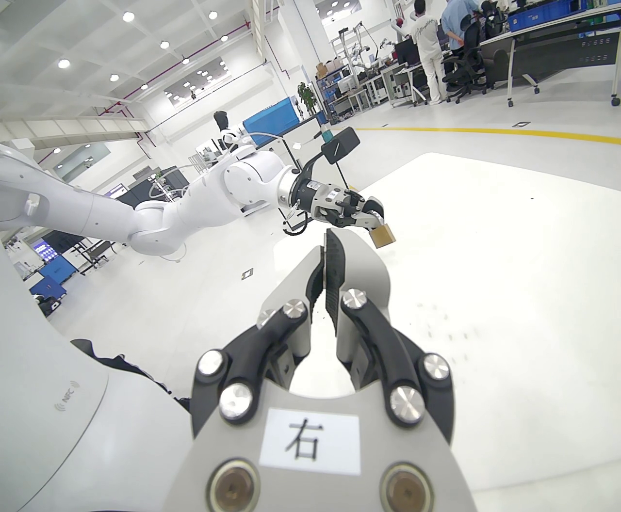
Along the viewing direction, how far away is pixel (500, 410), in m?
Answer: 0.205 meters
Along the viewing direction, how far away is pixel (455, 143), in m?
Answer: 2.443 meters
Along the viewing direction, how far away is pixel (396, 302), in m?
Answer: 0.362 meters
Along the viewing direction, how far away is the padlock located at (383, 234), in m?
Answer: 0.388 meters
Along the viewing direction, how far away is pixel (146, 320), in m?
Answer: 2.610 meters
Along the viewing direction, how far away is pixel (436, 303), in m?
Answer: 0.326 meters
